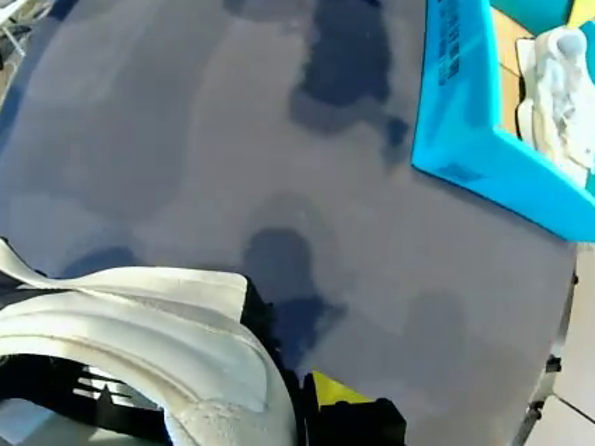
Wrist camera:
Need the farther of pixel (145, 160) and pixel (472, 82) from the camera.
pixel (145, 160)
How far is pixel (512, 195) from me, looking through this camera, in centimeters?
25.7
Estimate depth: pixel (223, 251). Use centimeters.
29.1
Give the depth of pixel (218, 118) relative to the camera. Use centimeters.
29.5
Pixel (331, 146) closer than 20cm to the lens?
Nope
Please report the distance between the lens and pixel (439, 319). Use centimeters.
30.0
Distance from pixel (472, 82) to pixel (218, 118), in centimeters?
24.7
